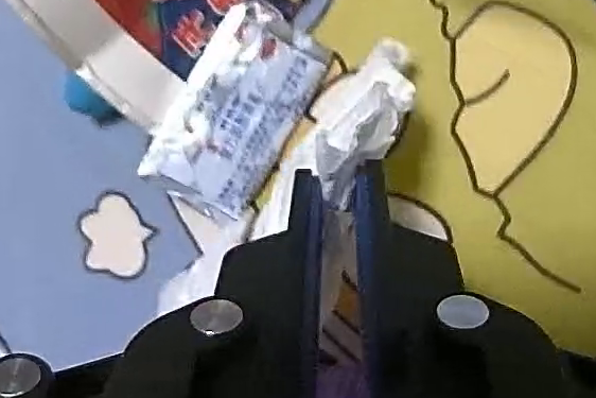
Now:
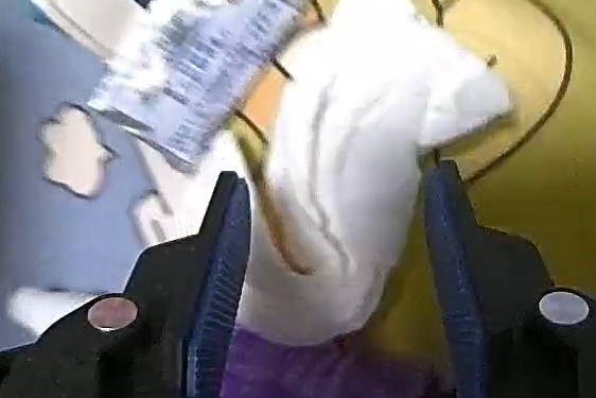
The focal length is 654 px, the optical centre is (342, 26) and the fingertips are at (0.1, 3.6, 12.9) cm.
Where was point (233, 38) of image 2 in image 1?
[269, 93]
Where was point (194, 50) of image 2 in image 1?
[234, 108]
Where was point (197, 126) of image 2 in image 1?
[241, 181]
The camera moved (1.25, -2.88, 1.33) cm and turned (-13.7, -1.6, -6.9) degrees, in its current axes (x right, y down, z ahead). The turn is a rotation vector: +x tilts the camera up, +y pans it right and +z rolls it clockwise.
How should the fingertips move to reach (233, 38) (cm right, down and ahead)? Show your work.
Match in image 1: (269, 93)
Lens distortion: small
Without the rotation = (269, 93) rotated by (13.7, 1.6, 6.9) degrees = (289, -72)
Disparity in y = -72 - 38 = -110 px
Pixels from centre = -72 - 26 = -98 px
Depth = (focal length × move down - pixels from centre × move ahead) / disparity = (654 × (-2.88) - (-98) × 1.33) / (-110) = (-1883.52 - (-130.34)) / (-110) = -1753.18 / (-110) = 15.9 cm
Right of the camera = (x - centre x) × depth / focal length = (233 - 342) × 15.9 / 654 = -2.7 cm
Down from the camera = (y - centre y) × depth / focal length = (38 - 26) × 15.9 / 654 = 0.3 cm
From the fingertips = (right, down, depth) - fingertips = (-2.7, 0.3, 15.9) - (0.1, 3.6, 12.9) = (-2.8, -3.3, 3.0) cm
Between the fingers? no
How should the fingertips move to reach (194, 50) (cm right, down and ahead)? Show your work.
Match in image 1: (234, 108)
Lens distortion: small
Without the rotation = (234, 108) rotated by (13.7, 1.6, 6.9) degrees = (253, -61)
Disparity in y = -61 - 50 = -111 px
Pixels from centre = -61 - 26 = -87 px
Depth = (focal length × move down - pixels from centre × move ahead) / disparity = (654 × (-2.88) - (-87) × 1.33) / (-111) = (-1883.52 - (-115.71)) / (-111) = -1767.81 / (-111) = 15.9 cm
Right of the camera = (x - centre x) × depth / focal length = (194 - 342) × 15.9 / 654 = -3.6 cm
Down from the camera = (y - centre y) × depth / focal length = (50 - 26) × 15.9 / 654 = 0.6 cm
From the fingertips = (right, down, depth) - fingertips = (-3.6, 0.6, 15.9) - (0.1, 3.6, 12.9) = (-3.7, -3.0, 3.0) cm
Between the fingers? no
